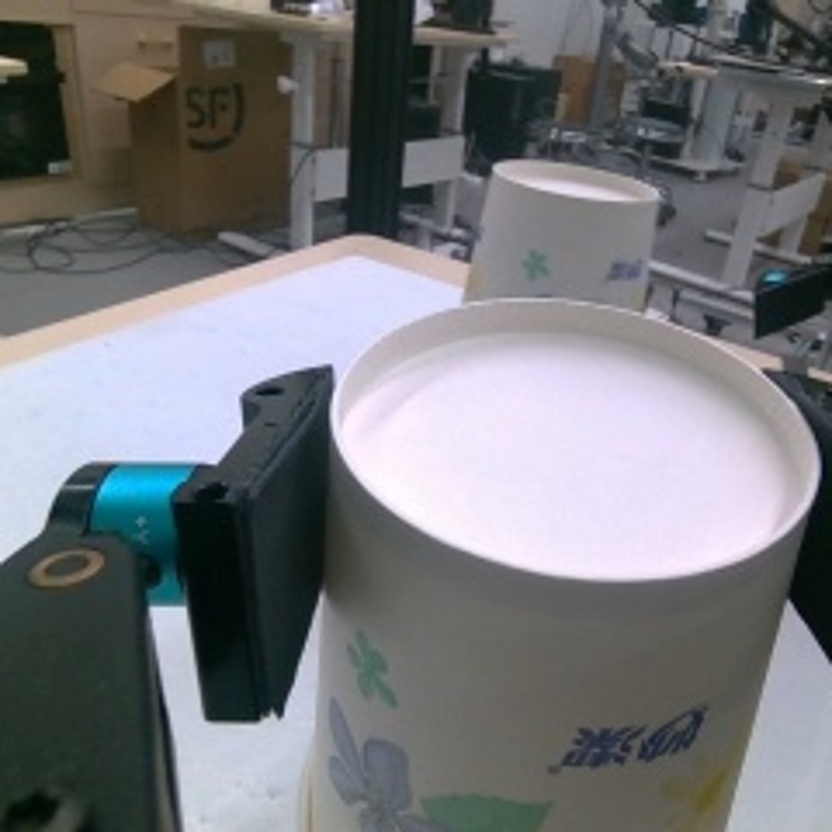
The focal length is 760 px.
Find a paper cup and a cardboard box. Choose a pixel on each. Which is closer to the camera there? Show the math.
Paper cup: at (566, 227), depth ≈ 21.9 cm
Cardboard box: at (209, 109), depth ≈ 234.5 cm
Compare the depths: 21.9 < 234.5
Answer: paper cup
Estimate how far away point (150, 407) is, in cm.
41.4
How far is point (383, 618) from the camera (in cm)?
7.0
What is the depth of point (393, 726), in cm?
7.2
